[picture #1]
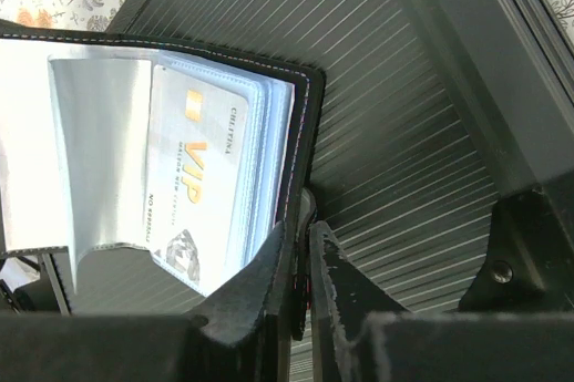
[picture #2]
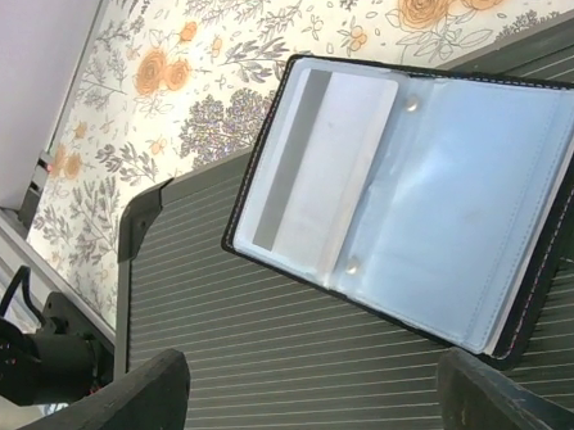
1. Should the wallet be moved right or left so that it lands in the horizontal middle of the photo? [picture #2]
Left
